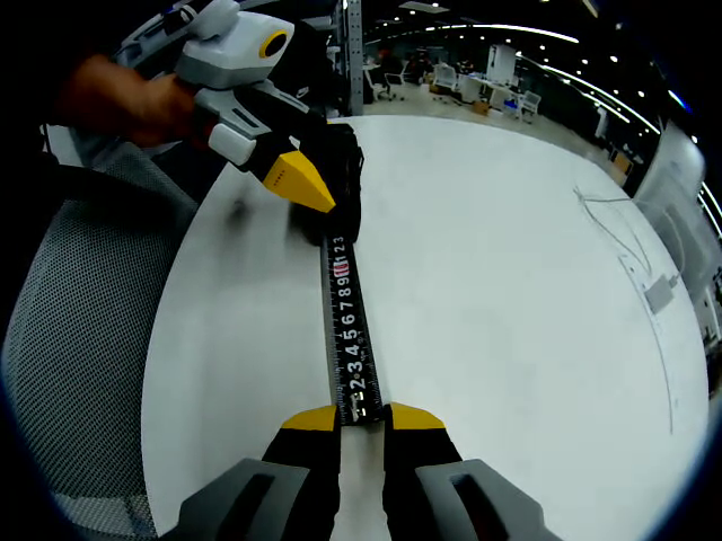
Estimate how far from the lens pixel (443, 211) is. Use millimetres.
219
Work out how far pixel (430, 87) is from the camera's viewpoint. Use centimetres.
285.7
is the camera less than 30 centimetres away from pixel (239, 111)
yes
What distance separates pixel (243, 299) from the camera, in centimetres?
16.6
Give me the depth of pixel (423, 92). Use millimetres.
2923
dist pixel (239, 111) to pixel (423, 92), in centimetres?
434.7
